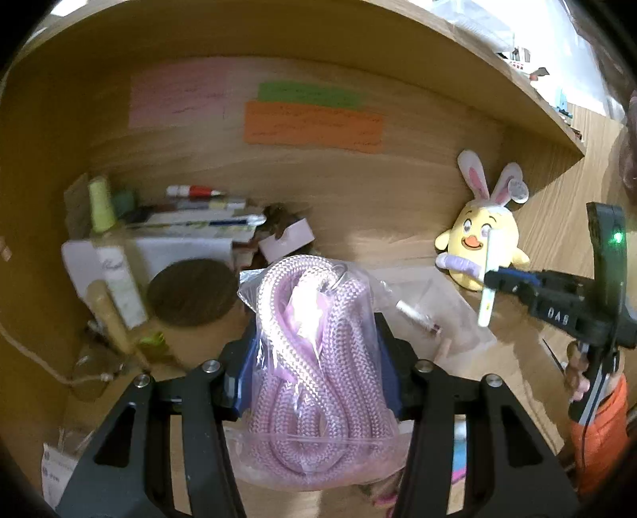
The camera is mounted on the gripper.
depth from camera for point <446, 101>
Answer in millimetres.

331

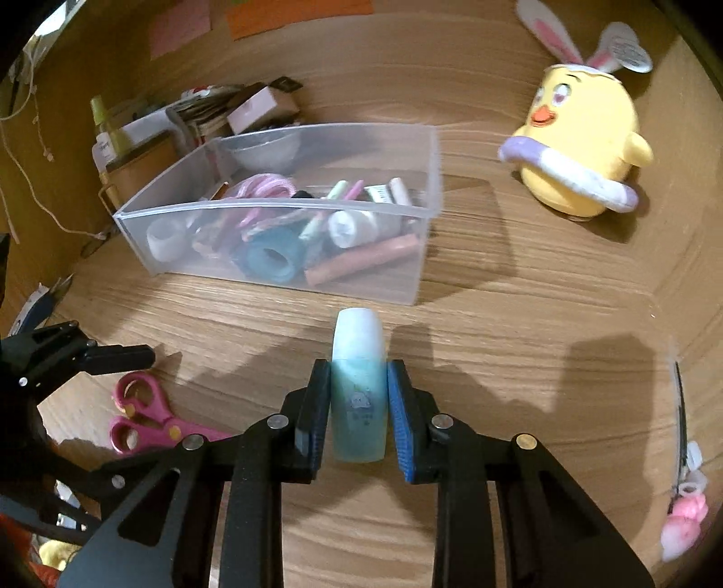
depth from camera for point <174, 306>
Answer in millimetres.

200

